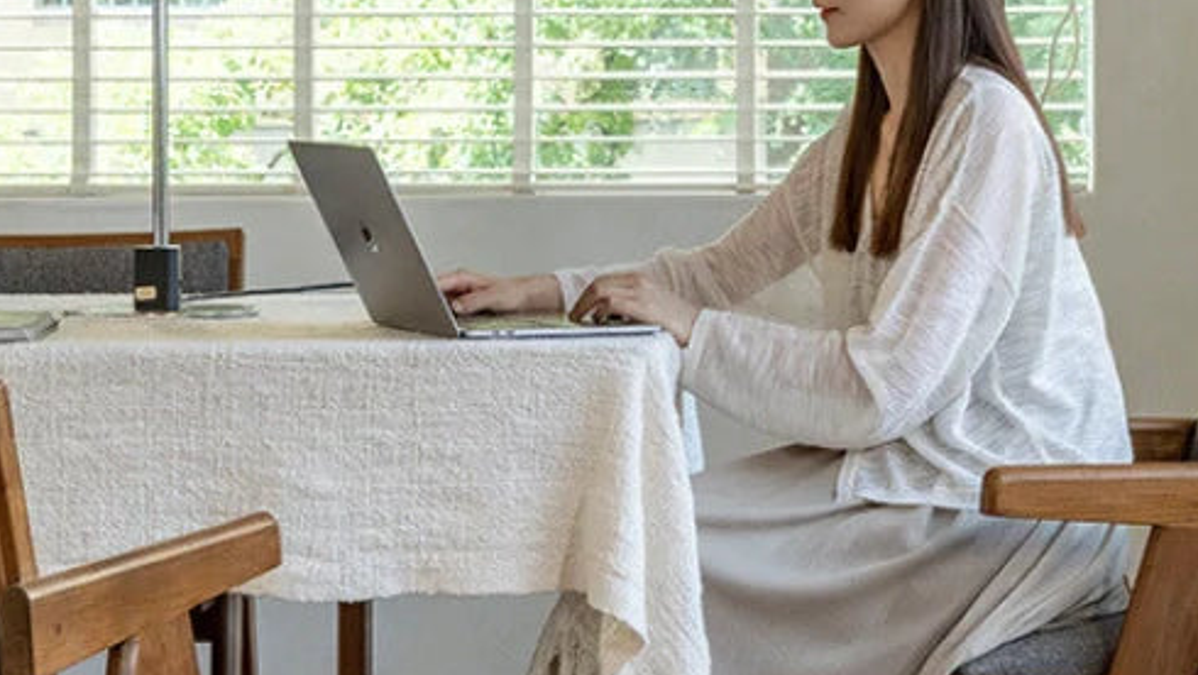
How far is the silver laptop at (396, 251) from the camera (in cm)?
284.8
